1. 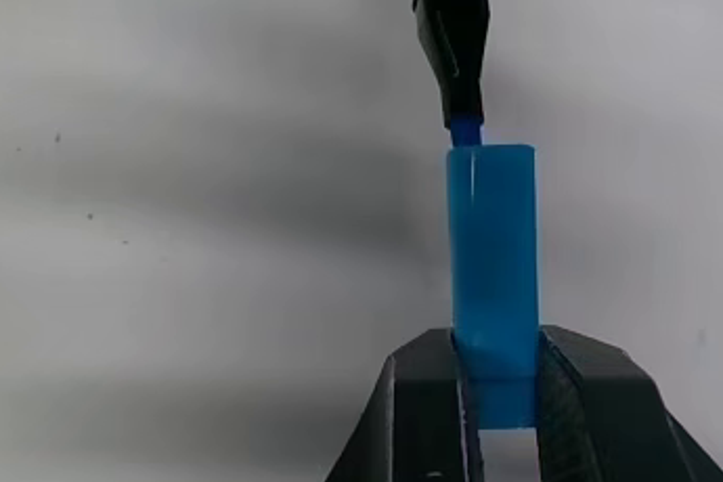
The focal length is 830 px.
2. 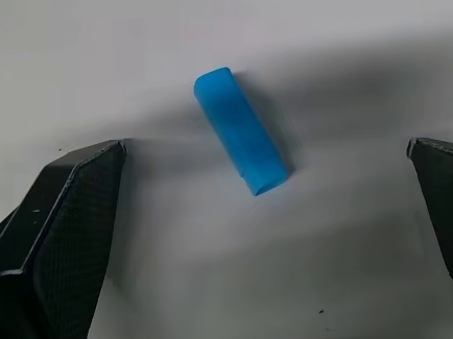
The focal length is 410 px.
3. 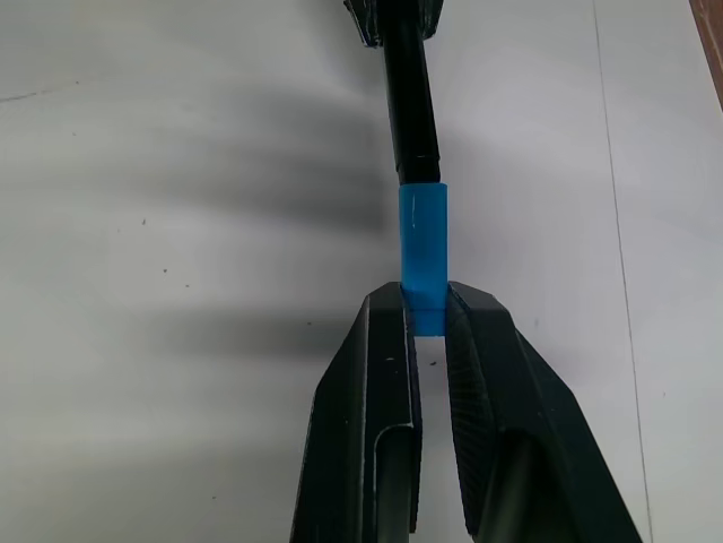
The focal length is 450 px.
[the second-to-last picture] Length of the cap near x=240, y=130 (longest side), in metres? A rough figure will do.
Approximately 0.03m.

